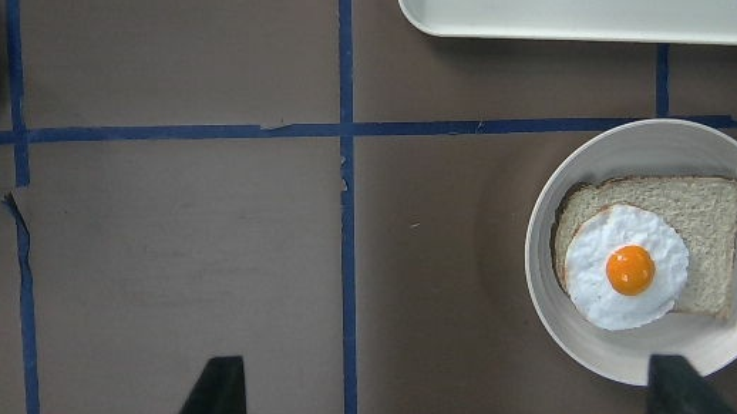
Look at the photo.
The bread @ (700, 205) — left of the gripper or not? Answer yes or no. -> no
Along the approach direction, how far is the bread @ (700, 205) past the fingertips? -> 33.2 centimeters
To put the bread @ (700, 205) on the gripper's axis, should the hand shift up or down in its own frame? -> down
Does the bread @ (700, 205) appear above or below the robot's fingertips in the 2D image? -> above
